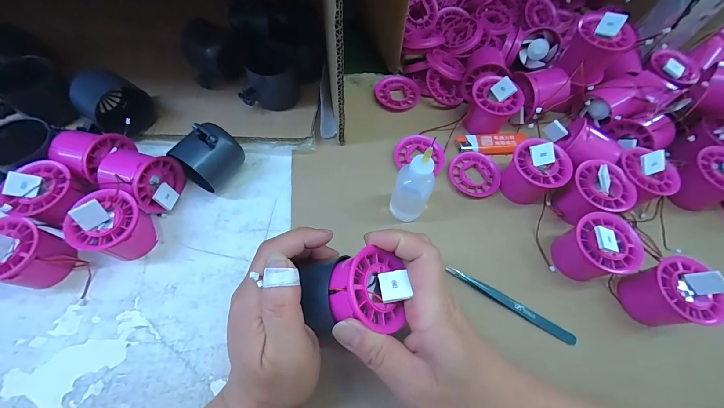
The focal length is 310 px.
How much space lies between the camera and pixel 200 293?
0.291 meters

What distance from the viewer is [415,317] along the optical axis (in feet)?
0.631

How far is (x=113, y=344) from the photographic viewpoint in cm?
26.8

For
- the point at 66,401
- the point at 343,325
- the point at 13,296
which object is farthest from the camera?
the point at 13,296

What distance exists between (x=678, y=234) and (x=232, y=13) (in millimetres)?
567

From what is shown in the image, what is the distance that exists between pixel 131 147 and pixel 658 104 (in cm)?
58.5

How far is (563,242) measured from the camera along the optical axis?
12.19 inches

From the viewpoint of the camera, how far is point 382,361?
0.186m

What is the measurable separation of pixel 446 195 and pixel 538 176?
0.090 meters

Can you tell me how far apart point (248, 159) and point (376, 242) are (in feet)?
0.691

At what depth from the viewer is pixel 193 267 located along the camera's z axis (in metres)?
0.302

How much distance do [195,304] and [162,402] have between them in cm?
7.7

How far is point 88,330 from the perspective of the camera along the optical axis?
27.3cm

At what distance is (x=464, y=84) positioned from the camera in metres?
0.382

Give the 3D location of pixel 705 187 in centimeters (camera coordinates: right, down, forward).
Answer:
(35.3, -1.7, 31.9)

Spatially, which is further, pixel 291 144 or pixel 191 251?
pixel 291 144

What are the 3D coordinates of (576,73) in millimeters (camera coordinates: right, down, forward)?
(231, -141, 334)

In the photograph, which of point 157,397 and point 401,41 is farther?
point 401,41

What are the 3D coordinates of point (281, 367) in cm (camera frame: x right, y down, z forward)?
(-4.8, 9.9, 18.7)

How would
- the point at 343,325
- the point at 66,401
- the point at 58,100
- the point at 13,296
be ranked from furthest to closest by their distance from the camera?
the point at 58,100 > the point at 13,296 > the point at 66,401 > the point at 343,325

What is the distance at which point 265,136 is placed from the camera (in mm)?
354

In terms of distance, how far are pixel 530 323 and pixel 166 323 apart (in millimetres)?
330

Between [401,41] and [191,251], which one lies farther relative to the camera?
[401,41]
